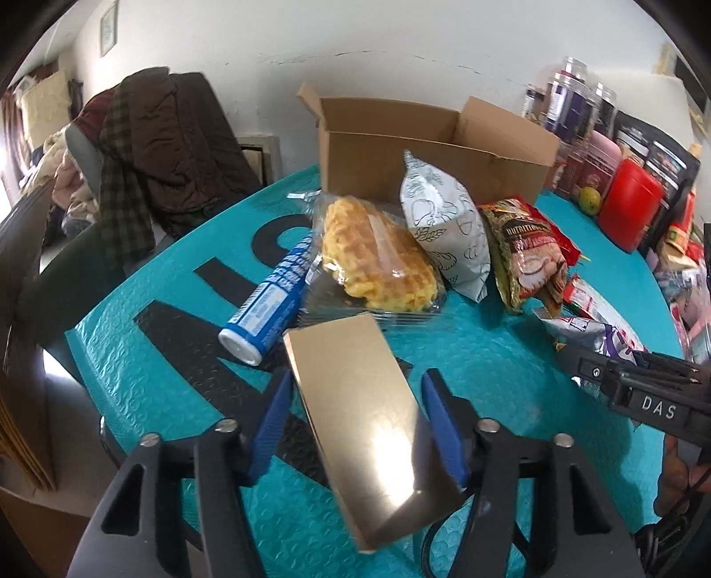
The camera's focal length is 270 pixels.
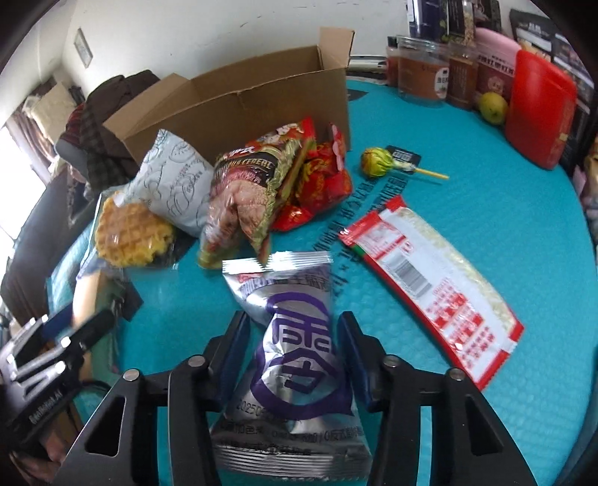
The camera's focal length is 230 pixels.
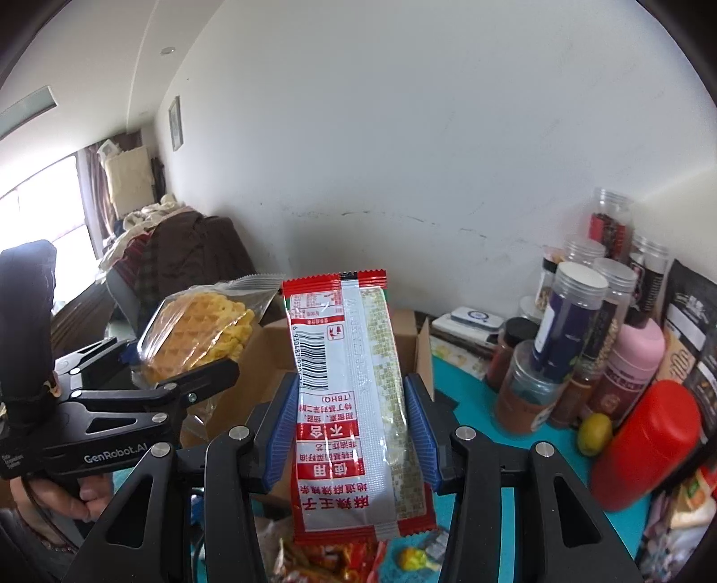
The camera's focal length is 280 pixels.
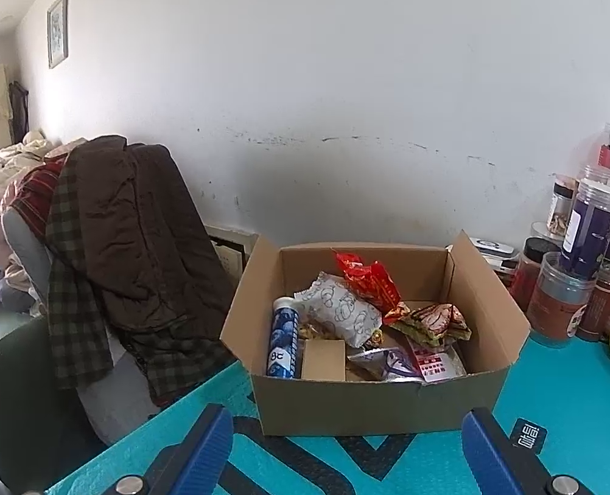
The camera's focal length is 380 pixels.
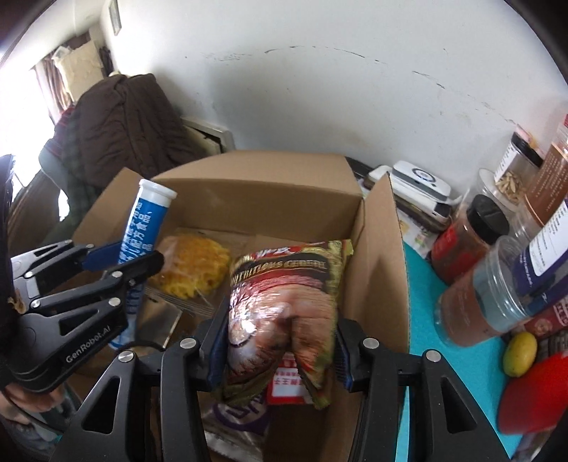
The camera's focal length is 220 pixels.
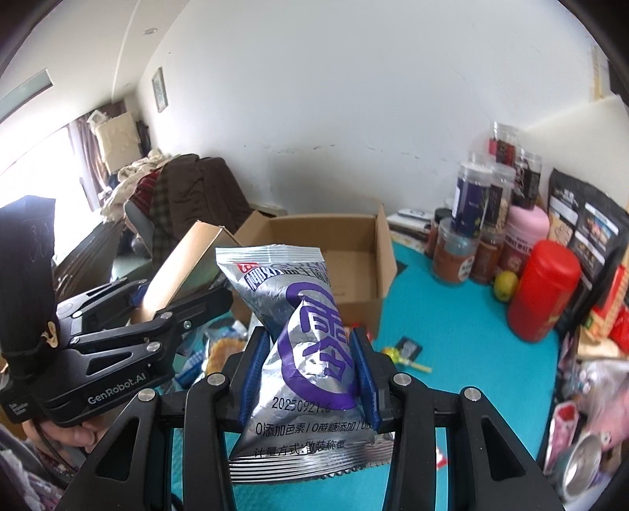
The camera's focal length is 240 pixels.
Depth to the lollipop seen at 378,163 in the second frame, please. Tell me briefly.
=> Depth: 16.2 cm.
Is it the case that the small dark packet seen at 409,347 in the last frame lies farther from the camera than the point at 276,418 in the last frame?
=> Yep.
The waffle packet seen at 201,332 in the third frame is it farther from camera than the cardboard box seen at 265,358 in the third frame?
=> Nope.
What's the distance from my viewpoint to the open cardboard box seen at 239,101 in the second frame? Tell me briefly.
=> Somewhere near 15.0 cm.
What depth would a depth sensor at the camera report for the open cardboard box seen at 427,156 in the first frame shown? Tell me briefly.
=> Roughly 18.7 cm.
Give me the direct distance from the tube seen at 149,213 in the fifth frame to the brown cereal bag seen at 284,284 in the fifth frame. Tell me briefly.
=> Approximately 11.8 cm.
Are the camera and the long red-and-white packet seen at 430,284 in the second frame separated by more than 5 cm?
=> Yep.
